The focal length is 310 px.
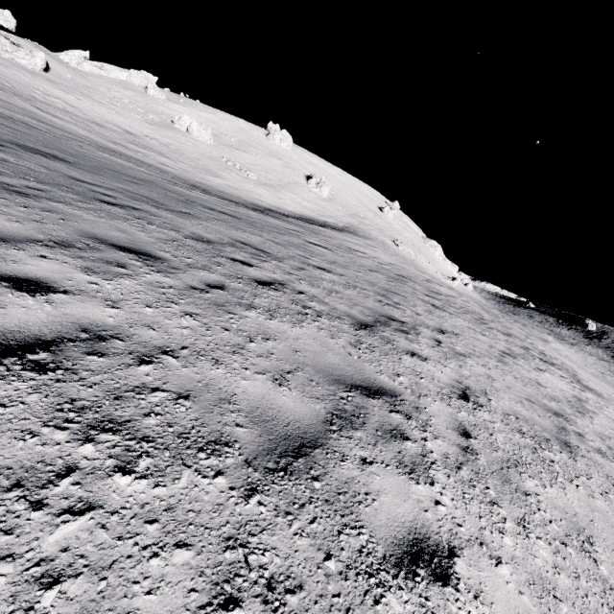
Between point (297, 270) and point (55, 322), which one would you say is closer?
point (55, 322)

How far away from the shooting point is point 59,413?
6.35 ft

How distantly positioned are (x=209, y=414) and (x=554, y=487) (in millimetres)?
4402

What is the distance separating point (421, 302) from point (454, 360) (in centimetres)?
560

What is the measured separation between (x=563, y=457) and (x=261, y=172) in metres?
57.6

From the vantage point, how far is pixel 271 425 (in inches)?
104

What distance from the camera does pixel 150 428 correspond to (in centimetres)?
211

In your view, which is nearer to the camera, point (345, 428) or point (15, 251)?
point (345, 428)

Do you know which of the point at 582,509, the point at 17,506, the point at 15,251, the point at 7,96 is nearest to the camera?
the point at 17,506

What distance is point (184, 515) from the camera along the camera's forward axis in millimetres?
1709

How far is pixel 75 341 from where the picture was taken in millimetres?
2555

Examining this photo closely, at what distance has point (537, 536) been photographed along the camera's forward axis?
290 cm

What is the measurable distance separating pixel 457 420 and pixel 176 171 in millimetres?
34895

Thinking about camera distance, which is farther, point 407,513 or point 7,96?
point 7,96

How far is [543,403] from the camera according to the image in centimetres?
732

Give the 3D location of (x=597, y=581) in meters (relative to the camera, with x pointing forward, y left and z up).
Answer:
(2.75, -2.60, -2.46)

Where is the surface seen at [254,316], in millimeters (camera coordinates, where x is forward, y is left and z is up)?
(4480, 763, -133)

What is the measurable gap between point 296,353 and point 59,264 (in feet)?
9.73

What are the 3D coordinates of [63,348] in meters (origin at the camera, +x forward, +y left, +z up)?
(2.43, 1.92, -0.33)

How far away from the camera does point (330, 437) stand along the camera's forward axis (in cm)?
280

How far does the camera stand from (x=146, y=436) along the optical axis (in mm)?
2041

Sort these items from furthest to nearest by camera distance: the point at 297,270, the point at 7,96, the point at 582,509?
1. the point at 7,96
2. the point at 297,270
3. the point at 582,509

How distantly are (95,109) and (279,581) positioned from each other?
5403 cm
